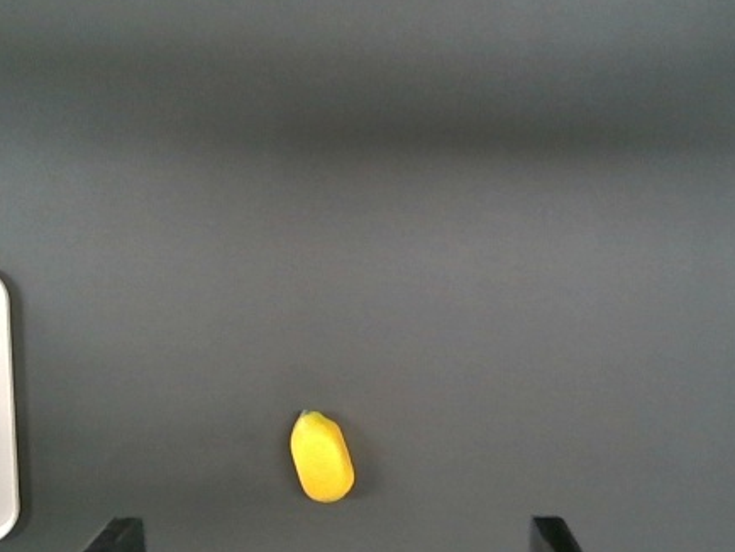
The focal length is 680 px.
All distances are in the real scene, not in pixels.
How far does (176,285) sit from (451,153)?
0.274 metres

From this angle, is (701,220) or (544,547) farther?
(701,220)

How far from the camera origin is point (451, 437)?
61.2 cm

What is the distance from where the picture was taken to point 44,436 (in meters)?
0.620

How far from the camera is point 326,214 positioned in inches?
23.89

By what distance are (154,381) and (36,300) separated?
0.422 feet

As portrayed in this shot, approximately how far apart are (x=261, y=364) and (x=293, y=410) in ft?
0.169

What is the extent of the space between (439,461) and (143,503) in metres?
0.285

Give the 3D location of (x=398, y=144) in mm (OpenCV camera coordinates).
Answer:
(28, -117, 604)

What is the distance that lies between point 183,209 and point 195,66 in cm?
12.6

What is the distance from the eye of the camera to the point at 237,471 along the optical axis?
0.617 meters

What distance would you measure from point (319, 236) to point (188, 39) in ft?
0.681

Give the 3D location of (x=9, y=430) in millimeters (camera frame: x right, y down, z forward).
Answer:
(-328, 142, 617)

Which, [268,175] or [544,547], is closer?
[544,547]

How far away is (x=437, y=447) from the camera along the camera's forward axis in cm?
61.2

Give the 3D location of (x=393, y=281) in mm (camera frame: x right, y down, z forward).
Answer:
(24, 6, 608)

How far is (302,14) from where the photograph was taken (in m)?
0.605

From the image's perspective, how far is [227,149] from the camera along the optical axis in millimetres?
605

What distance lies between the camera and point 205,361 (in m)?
0.612

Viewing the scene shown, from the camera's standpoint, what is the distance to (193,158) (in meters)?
0.606

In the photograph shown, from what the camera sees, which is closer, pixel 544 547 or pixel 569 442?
pixel 544 547
